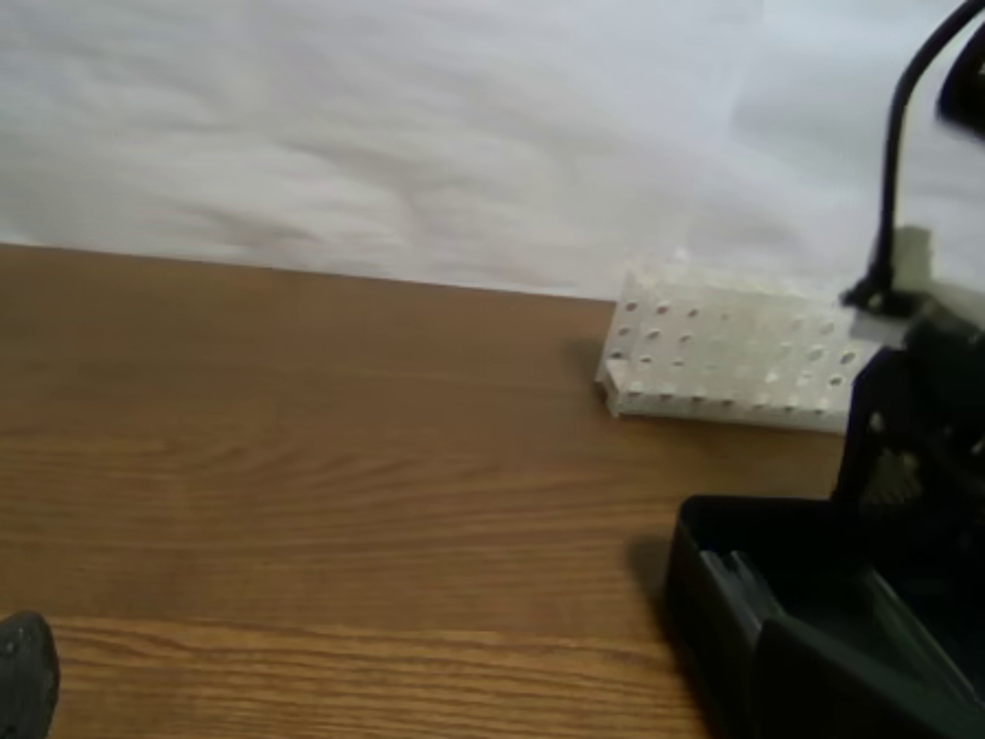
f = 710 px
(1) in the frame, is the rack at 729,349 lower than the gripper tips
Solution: No.
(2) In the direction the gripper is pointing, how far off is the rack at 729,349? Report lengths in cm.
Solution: Roughly 36.4 centimeters.
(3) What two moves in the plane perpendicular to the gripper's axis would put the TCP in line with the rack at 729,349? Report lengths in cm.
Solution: Move 20.6 centimeters to the right and 10.4 centimeters down.
